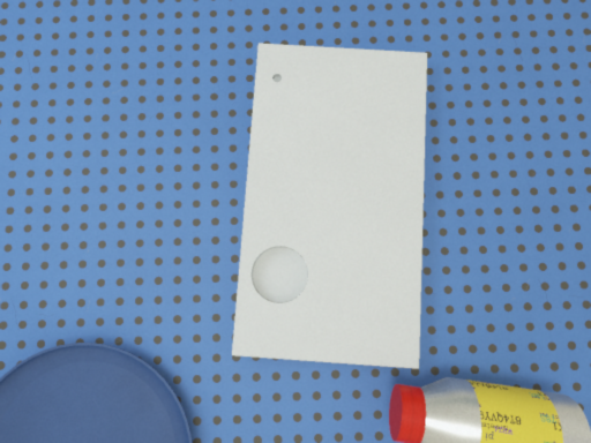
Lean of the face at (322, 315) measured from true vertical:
90 degrees
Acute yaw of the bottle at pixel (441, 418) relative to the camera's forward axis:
78 degrees
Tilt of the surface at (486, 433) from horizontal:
6 degrees
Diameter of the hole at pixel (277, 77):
0.6 centimeters
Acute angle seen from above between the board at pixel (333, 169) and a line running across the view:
86 degrees
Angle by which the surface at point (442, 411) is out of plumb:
52 degrees
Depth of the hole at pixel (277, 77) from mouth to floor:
0.4 centimeters
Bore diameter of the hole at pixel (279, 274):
3.5 centimeters
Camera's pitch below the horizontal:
82 degrees
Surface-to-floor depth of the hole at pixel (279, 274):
0.9 centimeters
